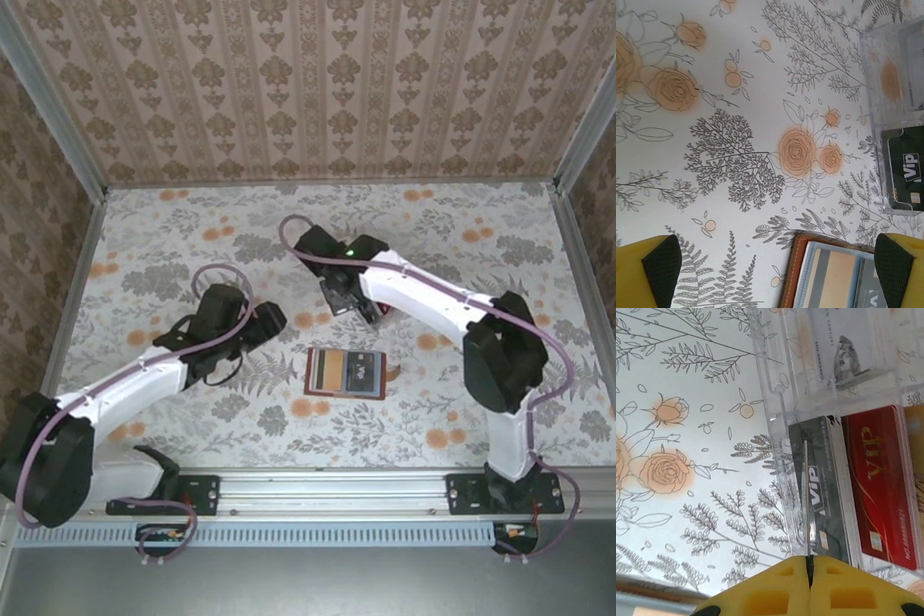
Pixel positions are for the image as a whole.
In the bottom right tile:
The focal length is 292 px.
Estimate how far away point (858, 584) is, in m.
0.072
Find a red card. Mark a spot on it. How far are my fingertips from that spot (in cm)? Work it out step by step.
Where the fingertips would meet: pixel (810, 571), depth ≈ 9.3 cm
Red card: pixel (882, 483), depth ≈ 15.5 cm
Forward = object depth - fingertip depth = 15.5 - 9.3 = 6.2 cm
Right of the fingertips ≈ 4.0 cm
Down from the fingertips ≈ -2.3 cm
Straight-line distance = √(forward² + right² + down²) = √(6.2² + 4.0² + (-2.3)²) = 7.7 cm
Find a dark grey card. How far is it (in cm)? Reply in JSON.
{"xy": [826, 486], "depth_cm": 16.6}
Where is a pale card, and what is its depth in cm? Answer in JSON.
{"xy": [845, 341], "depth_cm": 15.2}
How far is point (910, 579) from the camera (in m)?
0.235
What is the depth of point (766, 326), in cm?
19.8
